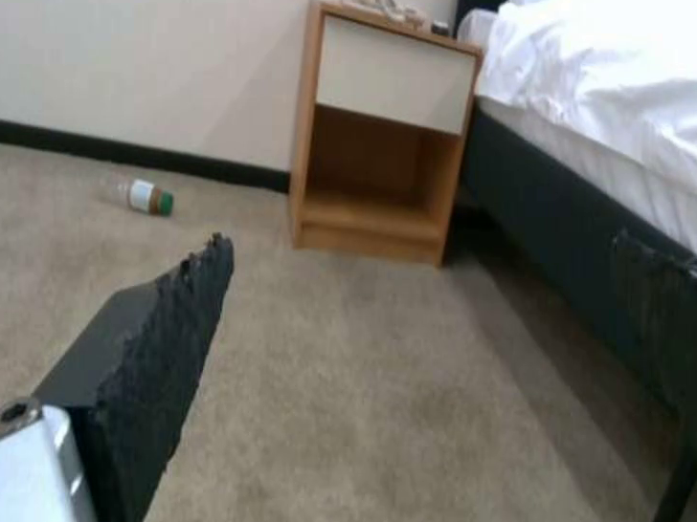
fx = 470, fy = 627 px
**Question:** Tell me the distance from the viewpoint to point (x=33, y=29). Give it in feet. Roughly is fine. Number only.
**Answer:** 4

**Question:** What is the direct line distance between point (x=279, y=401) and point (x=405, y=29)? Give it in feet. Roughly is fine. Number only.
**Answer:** 2

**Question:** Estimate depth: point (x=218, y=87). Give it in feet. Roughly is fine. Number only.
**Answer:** 4

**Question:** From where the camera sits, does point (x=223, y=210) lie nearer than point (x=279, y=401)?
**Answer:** no

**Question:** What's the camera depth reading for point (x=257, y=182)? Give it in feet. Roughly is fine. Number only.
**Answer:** 5

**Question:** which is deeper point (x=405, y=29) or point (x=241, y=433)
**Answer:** point (x=405, y=29)

